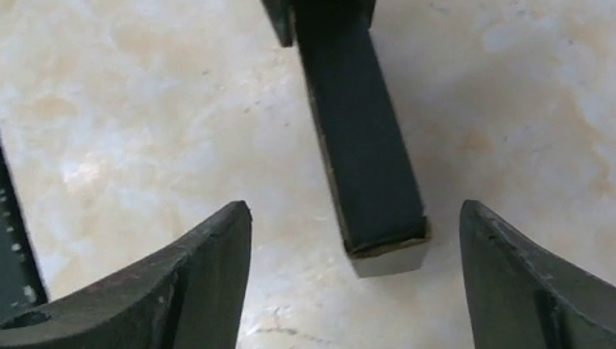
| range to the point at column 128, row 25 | 302 millimetres. |
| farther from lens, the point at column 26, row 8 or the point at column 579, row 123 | The point at column 26, row 8. |
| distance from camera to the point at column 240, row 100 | 280 millimetres. |
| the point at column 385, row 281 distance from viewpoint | 247 millimetres. |
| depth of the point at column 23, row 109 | 300 millimetres. |
